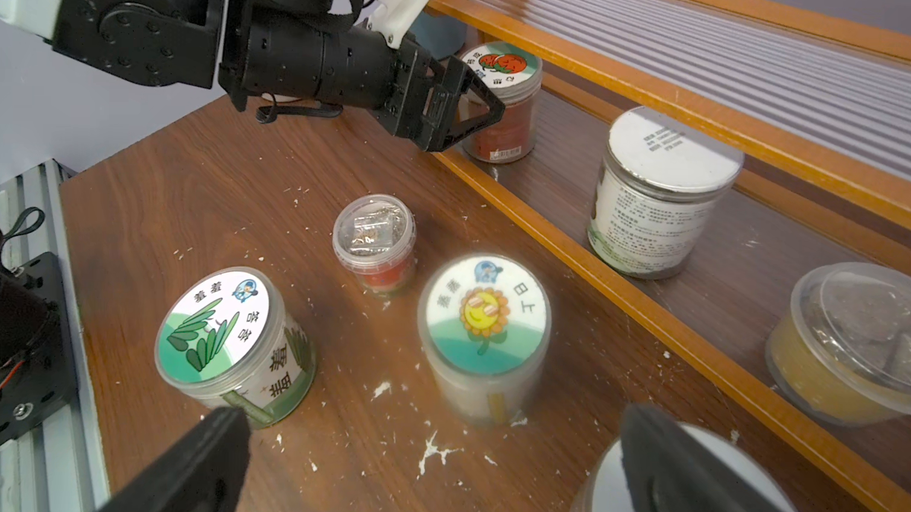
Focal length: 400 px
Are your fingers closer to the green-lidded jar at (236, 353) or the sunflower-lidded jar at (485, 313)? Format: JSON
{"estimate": "sunflower-lidded jar"}
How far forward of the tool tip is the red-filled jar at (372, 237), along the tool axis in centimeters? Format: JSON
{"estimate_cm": 23}
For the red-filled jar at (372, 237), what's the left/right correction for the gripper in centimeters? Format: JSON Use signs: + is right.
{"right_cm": -4}
